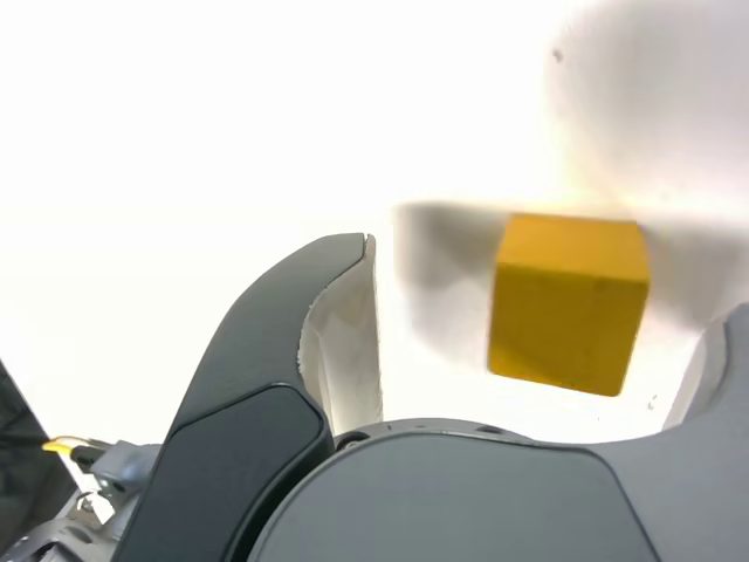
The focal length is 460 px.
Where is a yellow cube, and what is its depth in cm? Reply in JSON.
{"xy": [568, 302], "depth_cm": 12.1}
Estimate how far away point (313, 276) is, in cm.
9.7
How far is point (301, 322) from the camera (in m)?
0.085
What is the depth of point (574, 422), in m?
0.186
